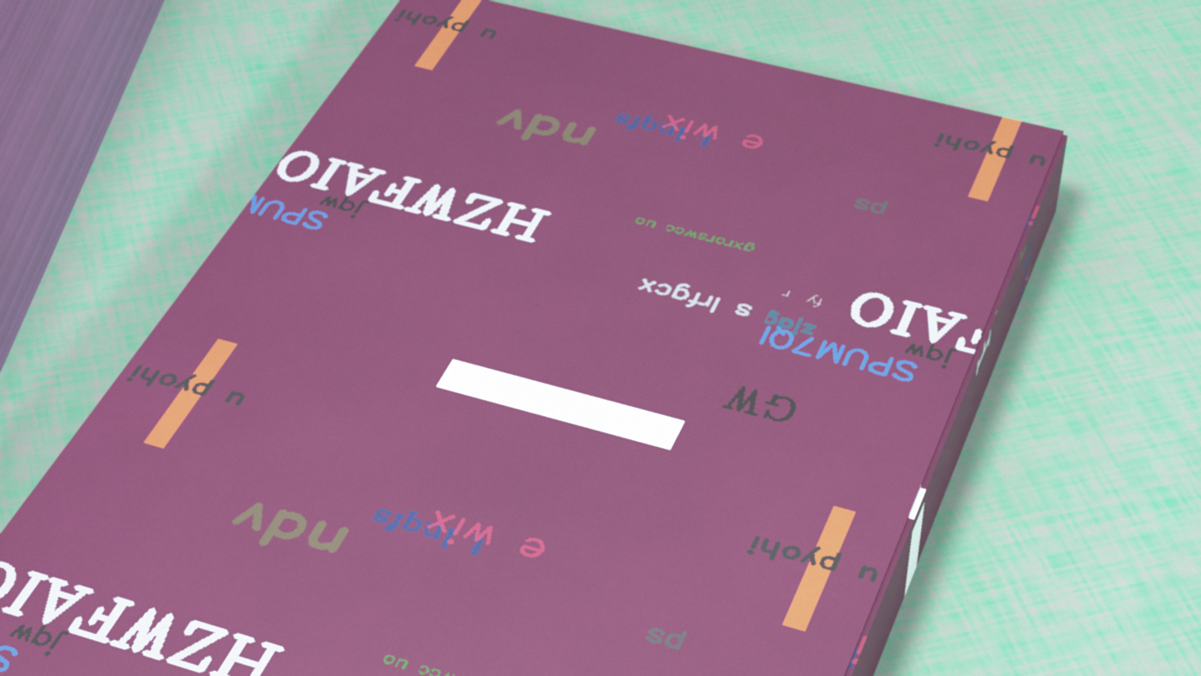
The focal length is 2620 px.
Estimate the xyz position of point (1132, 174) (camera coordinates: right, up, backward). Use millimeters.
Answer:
(120, 37, -590)

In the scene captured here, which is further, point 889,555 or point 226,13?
point 226,13

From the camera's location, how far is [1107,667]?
48.4 cm

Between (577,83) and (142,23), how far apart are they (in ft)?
0.37

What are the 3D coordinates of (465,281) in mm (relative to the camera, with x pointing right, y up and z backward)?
(-27, 11, -528)

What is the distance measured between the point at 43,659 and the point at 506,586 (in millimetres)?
82

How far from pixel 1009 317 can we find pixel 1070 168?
0.06 metres

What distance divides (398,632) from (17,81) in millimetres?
153

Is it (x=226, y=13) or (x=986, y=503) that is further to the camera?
(x=226, y=13)

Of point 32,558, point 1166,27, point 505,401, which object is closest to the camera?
point 32,558

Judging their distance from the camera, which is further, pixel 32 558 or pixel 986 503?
pixel 986 503

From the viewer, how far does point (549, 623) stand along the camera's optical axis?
1.515 feet

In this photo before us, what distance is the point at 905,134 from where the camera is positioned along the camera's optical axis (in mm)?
564

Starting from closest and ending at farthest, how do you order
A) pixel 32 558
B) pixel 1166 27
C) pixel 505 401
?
pixel 32 558, pixel 505 401, pixel 1166 27

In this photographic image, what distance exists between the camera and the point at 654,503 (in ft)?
1.58

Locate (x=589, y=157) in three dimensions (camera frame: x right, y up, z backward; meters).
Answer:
(-0.002, 0.039, -0.558)

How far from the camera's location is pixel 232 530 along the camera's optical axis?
47.8 cm

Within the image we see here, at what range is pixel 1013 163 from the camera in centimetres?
55.7

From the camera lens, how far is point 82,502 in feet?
1.58

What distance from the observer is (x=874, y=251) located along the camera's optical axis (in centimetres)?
53.6

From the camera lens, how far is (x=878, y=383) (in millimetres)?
507

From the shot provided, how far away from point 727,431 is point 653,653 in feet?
0.19

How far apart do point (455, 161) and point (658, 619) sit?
13.5cm
